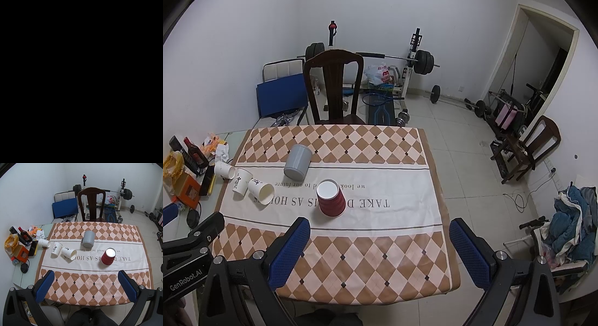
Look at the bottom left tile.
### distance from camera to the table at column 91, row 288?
Around 0.402 m.

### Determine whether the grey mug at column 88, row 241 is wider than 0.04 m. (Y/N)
Y.

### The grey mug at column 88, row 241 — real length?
Around 0.122 m.

